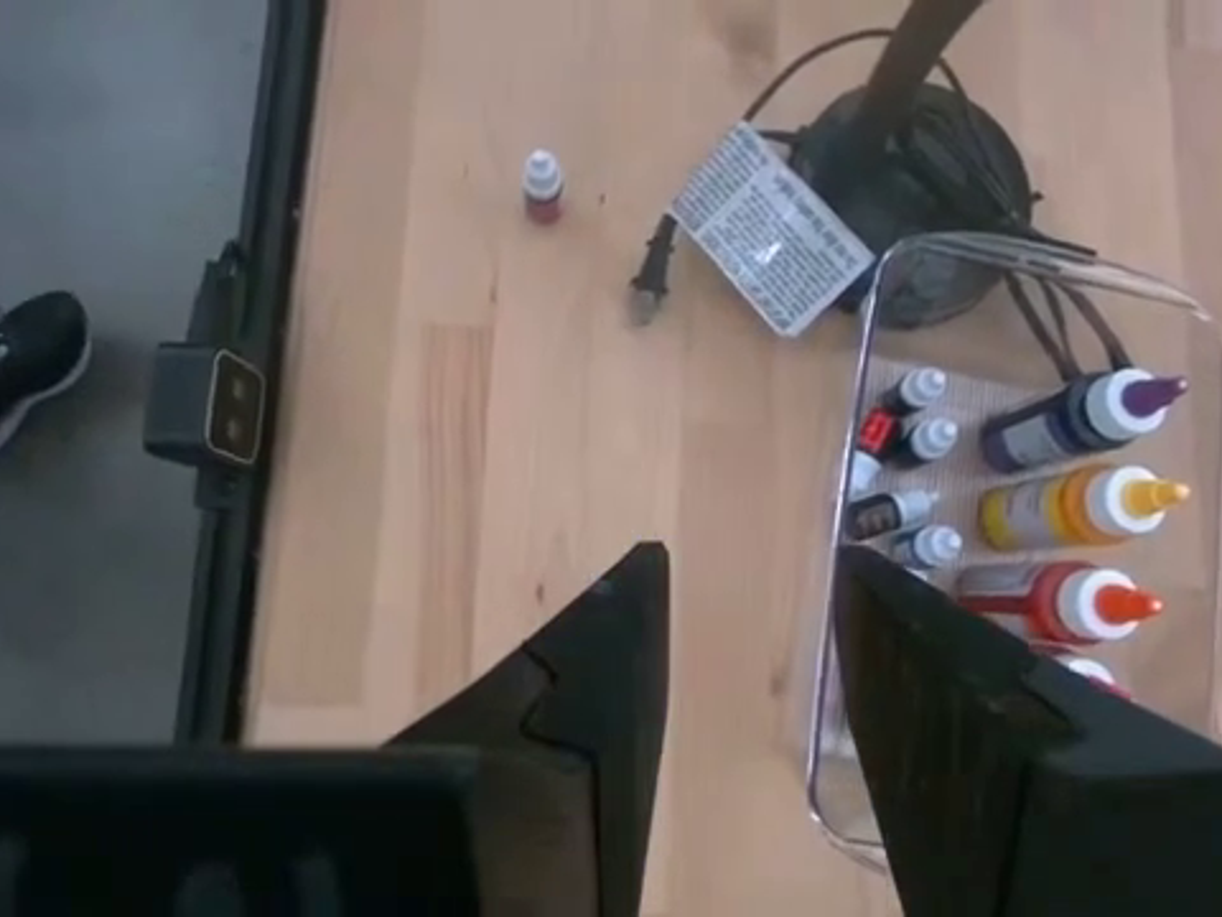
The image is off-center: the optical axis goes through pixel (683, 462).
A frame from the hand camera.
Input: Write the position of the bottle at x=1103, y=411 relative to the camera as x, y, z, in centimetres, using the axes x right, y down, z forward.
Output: [17.4, -1.9, 33.4]
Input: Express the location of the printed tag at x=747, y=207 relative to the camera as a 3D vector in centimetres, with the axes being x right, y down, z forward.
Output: [3.4, -12.0, 39.8]
